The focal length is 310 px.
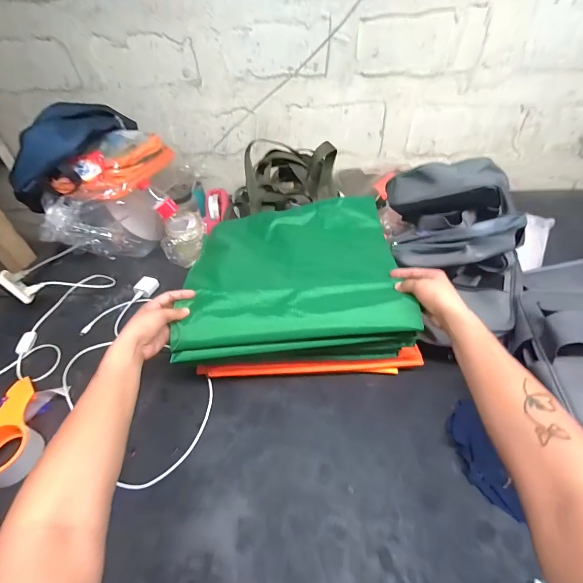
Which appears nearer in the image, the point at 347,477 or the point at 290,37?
the point at 347,477

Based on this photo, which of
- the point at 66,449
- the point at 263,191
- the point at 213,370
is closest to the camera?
the point at 66,449

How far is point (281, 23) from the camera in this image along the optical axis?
830mm

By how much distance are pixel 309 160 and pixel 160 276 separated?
0.487 meters

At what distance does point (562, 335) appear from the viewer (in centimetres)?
40.1

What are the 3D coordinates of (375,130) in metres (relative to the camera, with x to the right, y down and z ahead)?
(0.271, -0.517, 0.983)

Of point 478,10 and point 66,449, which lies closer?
point 66,449

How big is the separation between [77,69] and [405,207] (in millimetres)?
1093

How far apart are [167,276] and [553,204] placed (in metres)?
1.253

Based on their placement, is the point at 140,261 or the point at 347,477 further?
the point at 140,261

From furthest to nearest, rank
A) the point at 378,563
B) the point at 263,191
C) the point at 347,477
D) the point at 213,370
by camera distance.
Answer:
1. the point at 263,191
2. the point at 213,370
3. the point at 347,477
4. the point at 378,563

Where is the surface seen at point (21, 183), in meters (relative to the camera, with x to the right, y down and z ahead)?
(-0.628, -0.251, 0.712)

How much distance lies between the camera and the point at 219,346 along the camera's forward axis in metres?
0.488

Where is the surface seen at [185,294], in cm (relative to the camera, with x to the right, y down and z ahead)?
(-17.9, 0.5, 51.6)

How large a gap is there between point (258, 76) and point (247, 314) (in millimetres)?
797

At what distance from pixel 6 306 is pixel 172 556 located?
0.676m

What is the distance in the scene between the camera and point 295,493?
43.7cm

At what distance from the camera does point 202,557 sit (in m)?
0.394

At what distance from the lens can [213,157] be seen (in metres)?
1.058

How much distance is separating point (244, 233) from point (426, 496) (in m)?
0.557

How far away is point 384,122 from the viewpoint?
0.959 metres

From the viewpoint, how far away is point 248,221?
69.9 cm

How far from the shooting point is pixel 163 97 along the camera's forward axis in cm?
98.7
